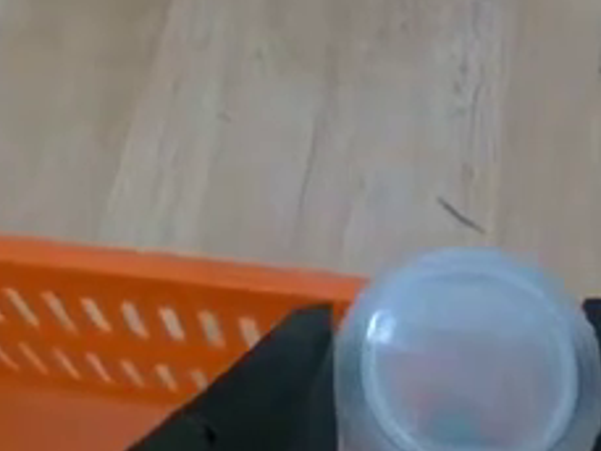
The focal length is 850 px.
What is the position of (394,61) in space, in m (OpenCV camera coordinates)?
(0.025, -0.043, 0.221)

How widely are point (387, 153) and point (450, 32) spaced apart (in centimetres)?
4.0

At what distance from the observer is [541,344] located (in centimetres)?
10.1

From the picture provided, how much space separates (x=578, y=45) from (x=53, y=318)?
0.14 metres

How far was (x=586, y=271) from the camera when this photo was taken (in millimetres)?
191

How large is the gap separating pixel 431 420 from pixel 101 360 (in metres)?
0.09

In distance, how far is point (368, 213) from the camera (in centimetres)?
20.4

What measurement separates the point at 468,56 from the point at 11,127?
0.12 m

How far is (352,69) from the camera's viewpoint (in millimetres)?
221

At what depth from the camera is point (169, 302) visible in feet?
0.48

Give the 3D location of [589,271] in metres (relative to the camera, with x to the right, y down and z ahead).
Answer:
(0.067, 0.011, 0.191)

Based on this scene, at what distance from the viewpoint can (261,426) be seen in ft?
0.24

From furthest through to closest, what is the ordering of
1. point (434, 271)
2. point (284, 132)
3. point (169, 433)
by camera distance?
point (284, 132) → point (434, 271) → point (169, 433)

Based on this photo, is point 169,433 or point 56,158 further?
point 56,158

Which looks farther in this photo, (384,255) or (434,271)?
(384,255)

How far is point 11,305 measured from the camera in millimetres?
159

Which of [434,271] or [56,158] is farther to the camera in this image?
[56,158]

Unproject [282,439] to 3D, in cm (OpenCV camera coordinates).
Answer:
(-0.1, 1.7, 7.1)

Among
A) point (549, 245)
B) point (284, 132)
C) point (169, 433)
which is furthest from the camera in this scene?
point (284, 132)

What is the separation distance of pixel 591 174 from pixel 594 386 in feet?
0.38

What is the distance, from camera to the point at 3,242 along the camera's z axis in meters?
0.15

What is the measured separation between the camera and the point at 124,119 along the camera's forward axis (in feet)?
0.73

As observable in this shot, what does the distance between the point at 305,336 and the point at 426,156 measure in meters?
0.12
